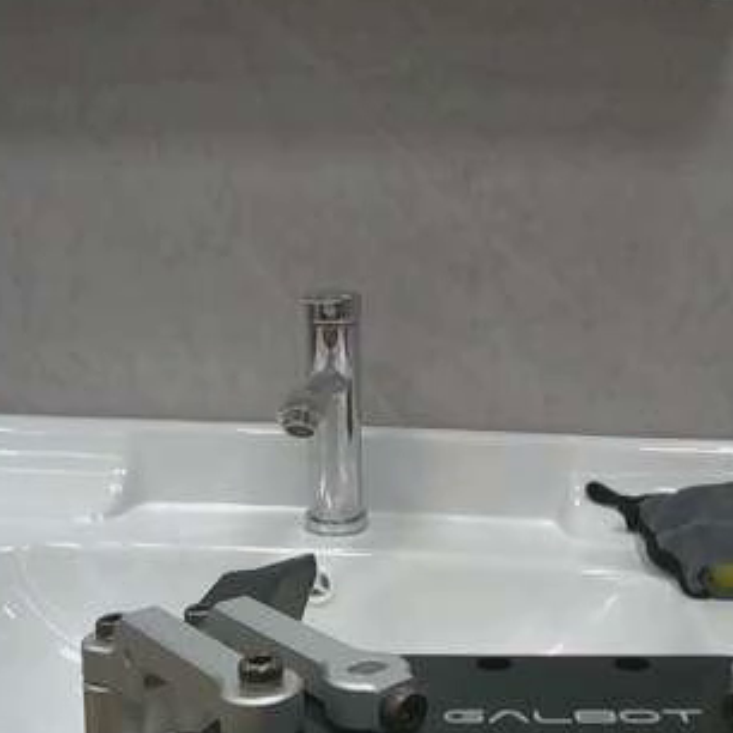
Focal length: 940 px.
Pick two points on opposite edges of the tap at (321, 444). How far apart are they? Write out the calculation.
True size ≈ 19.2 cm
Opposite edges: (318, 293), (323, 532)
Size in pixels = sqrt((323 - 318)^2 + (532 - 293)^2) = 239 px
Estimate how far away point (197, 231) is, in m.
0.80
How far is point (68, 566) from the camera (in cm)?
69.5
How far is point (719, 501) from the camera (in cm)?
70.2
